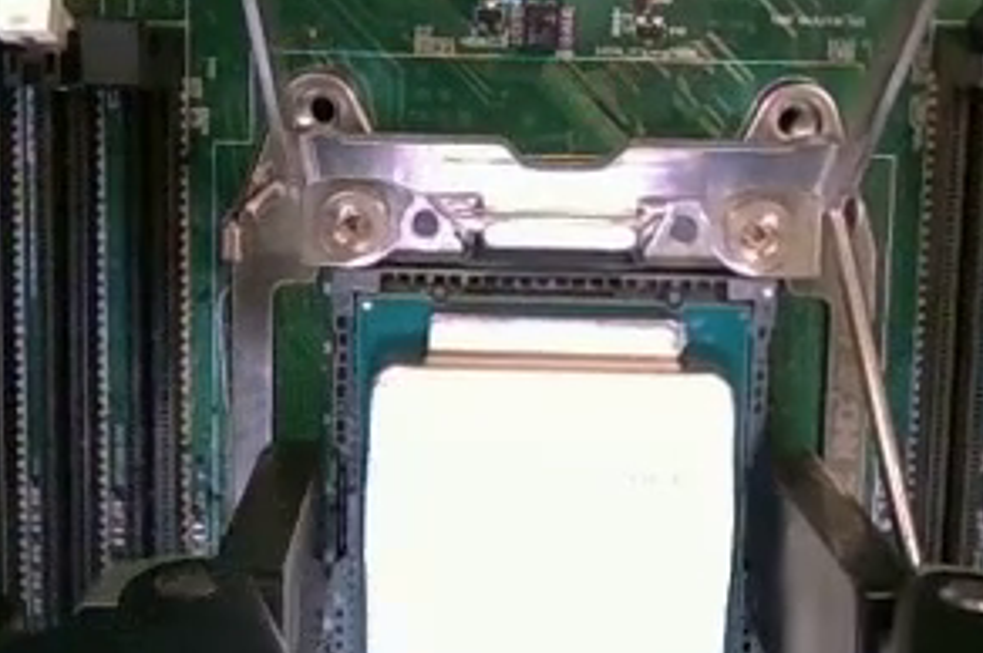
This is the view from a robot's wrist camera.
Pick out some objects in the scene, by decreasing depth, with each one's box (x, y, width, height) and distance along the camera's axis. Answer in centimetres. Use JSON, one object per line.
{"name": "black memory slot", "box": [912, 84, 64, 455], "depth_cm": 15.4}
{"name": "metal screw", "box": [320, 188, 71, 71], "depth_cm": 15.4}
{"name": "metal screw", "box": [720, 199, 64, 70], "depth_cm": 15.2}

